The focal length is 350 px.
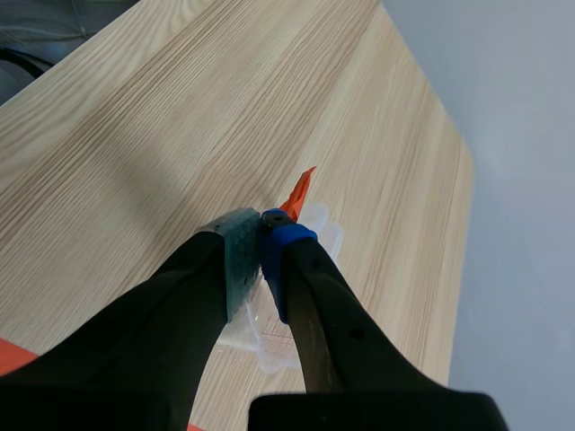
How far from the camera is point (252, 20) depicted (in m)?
0.376

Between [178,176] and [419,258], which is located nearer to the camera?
[178,176]

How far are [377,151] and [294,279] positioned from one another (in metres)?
0.432

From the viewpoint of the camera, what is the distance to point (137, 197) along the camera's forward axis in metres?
0.261

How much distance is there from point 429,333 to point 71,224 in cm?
46.8

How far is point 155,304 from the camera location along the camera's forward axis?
7.1cm

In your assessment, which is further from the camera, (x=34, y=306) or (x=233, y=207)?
(x=233, y=207)

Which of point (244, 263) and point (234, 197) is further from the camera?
point (234, 197)

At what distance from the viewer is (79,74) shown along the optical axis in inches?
9.76

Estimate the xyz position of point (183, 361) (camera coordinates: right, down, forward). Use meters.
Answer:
(-0.025, 0.034, 0.081)

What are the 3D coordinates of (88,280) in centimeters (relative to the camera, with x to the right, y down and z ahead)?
(-13.5, 4.4, 22.9)

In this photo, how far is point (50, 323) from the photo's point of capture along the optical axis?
21.1 centimetres

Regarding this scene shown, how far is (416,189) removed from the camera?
21.71 inches

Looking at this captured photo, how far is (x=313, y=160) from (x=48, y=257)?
0.882ft

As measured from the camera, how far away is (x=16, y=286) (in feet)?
0.667

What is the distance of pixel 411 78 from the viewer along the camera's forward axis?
24.29 inches

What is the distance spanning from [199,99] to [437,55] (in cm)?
58.4
